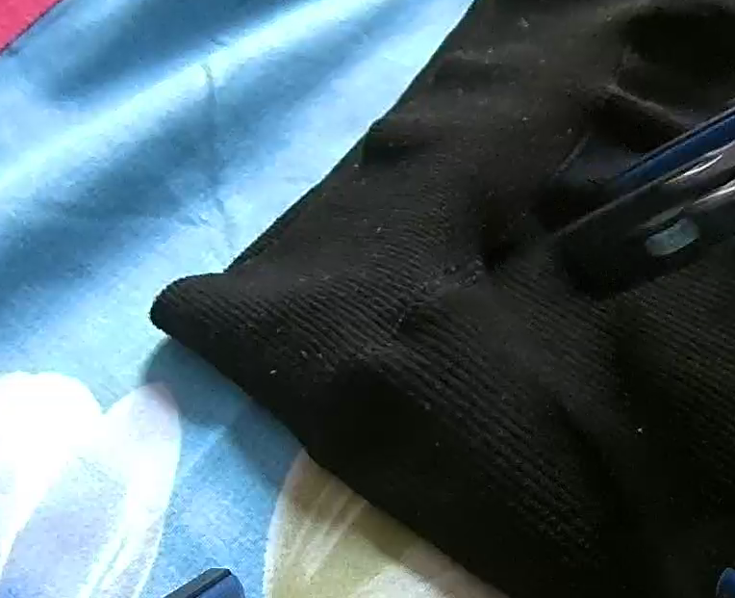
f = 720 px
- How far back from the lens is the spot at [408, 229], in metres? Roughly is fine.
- approximately 0.21 m
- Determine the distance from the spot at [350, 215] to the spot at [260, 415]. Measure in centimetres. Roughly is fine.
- approximately 7 cm
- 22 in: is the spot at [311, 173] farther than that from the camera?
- nope
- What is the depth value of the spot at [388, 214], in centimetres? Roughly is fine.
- approximately 22 cm
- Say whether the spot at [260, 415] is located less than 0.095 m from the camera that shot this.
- nope
